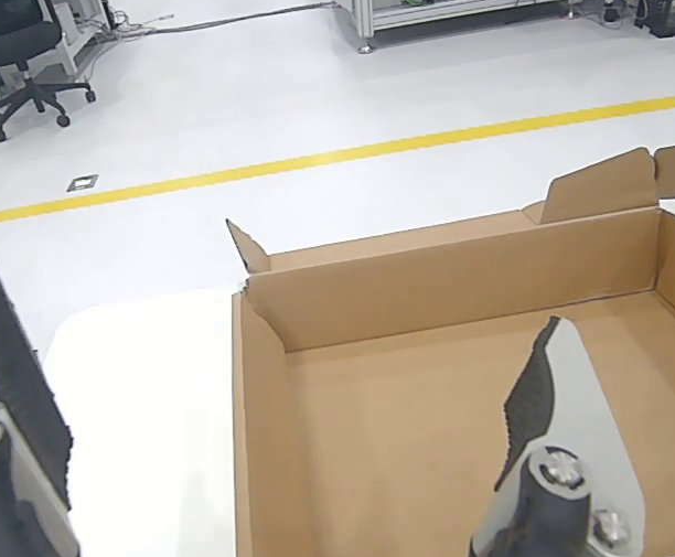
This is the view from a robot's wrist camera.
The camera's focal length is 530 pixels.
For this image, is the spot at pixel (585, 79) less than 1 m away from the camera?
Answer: no
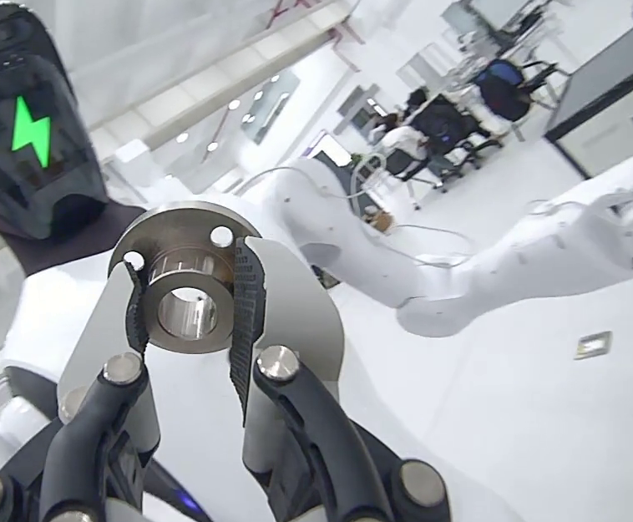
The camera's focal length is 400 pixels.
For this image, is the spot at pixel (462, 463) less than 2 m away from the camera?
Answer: yes
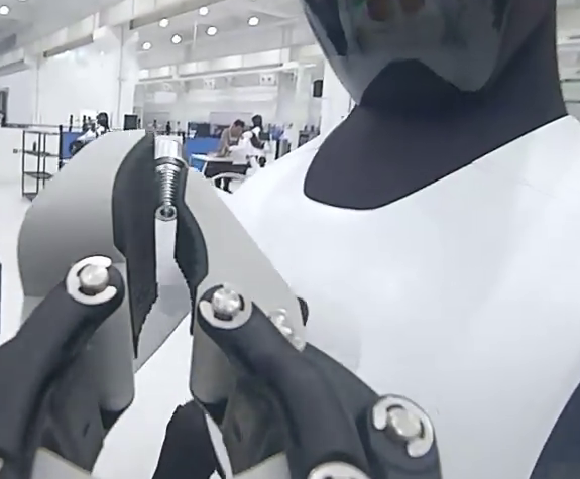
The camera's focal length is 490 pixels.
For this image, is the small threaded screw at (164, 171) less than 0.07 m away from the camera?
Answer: no
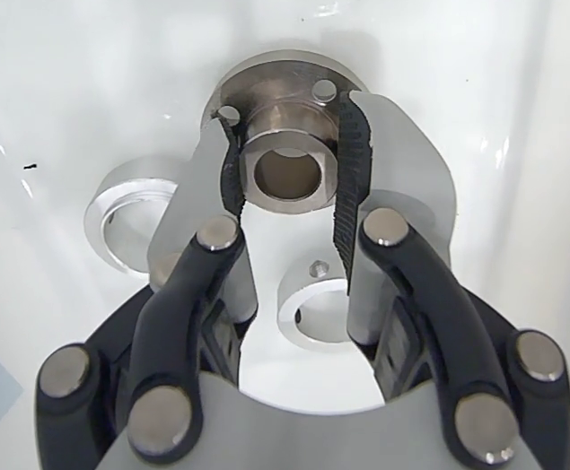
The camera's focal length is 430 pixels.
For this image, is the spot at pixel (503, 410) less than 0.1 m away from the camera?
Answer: yes
